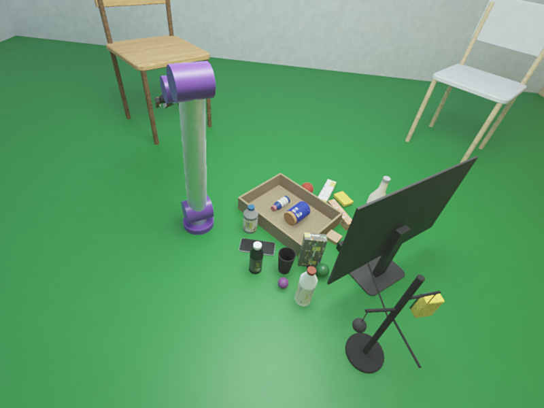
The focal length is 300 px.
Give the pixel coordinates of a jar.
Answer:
[296, 213]

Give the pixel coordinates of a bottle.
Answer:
(250, 219)

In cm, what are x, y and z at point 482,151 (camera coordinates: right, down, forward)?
(148.9, -37.3, 213.5)

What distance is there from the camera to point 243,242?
1317mm

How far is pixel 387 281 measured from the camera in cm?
123.7

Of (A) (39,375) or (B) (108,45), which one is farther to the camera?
(B) (108,45)

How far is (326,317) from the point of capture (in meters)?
1.10

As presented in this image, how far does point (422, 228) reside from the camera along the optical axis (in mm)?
1254

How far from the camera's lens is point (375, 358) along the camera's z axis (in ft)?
3.28

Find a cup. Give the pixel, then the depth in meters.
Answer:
(287, 256), 1.226 meters

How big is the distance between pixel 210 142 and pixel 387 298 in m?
1.33

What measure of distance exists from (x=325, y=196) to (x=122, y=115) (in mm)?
1474

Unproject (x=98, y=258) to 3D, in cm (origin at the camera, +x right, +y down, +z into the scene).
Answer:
(-69.1, 21.5, 120.0)

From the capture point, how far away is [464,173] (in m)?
1.10

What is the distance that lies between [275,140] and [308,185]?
54.8 cm

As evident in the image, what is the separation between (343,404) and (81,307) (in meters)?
0.92

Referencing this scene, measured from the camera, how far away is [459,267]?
1.34 metres

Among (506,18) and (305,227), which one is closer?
(305,227)

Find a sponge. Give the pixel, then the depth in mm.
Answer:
[426,307], 849 mm

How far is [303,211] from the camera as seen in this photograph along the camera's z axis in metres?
1.41

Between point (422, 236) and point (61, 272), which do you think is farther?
point (422, 236)
